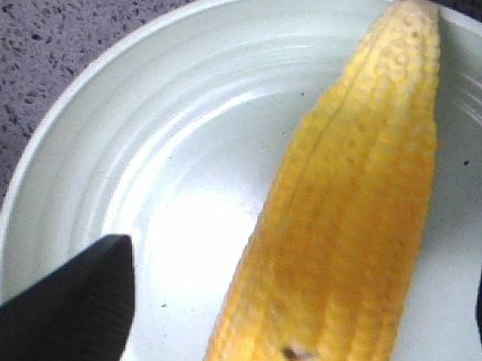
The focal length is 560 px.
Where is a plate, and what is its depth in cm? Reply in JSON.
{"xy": [160, 147], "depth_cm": 18.3}
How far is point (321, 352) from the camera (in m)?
0.14
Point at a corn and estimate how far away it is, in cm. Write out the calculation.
Pixel: (304, 339)
Endpoints: (267, 199), (419, 248)
Span in the image = sqrt((419 - 267)^2 + (248 - 199)^2) = 160 px
True span ≈ 4.1 cm
Depth = focal length * true span / span in the image = 560 * 4.1 / 160 = 14.3 cm
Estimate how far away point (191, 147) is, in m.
0.18
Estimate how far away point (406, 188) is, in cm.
13.7
